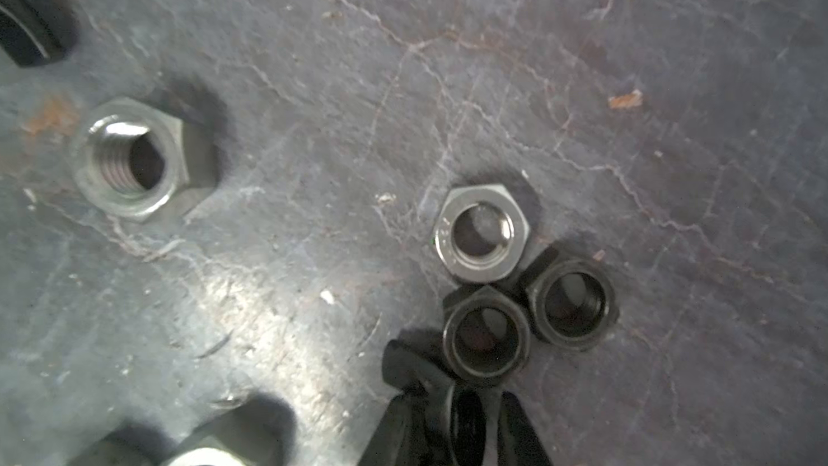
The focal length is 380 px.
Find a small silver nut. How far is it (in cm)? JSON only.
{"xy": [142, 157], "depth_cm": 9.2}
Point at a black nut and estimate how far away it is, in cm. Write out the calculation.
Position in the image: (567, 285)
Edge pixels: (530, 309), (613, 288)
Span in the image = sqrt((613 - 530)^2 + (309 - 288)^2) = 86 px
Actual span: about 2.0 cm
Depth = focal length * actual span / span in the image = 380 * 2.0 / 86 = 8.8 cm
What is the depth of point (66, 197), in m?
0.092
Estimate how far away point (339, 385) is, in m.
0.098
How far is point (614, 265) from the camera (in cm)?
10.0
